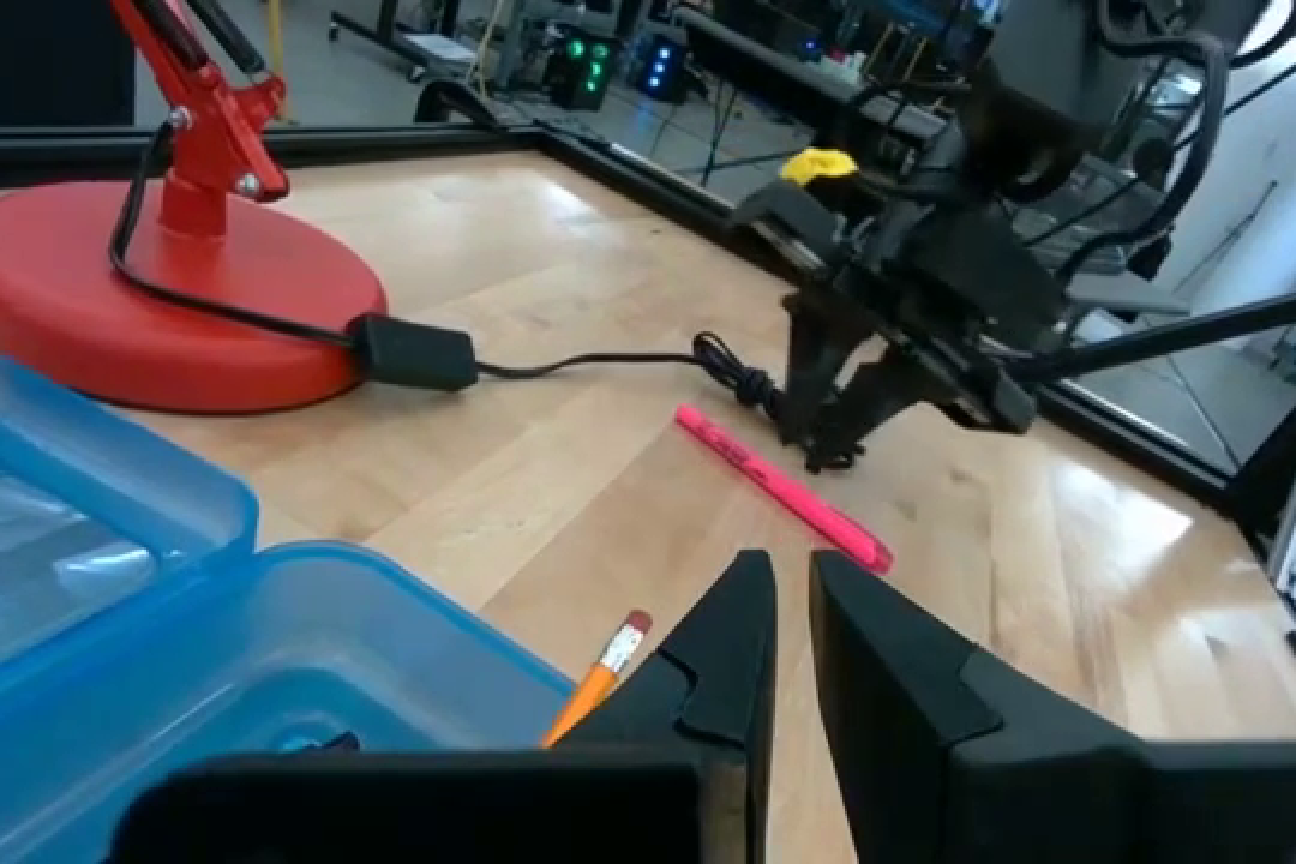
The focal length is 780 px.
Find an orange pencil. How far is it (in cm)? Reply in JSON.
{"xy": [613, 656], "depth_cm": 20.2}
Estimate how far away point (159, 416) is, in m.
0.282
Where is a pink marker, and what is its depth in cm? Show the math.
Pixel: (798, 500)
Endpoints: (678, 408), (889, 567)
Span in pixels = √((889 - 678)² + (567 - 408)²) = 264 px
Actual span ≈ 14.0 cm
Distance = focal length · actual span / span in pixels = 780 · 14.0 / 264 = 41.4 cm
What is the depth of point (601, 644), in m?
0.275
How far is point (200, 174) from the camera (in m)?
0.310
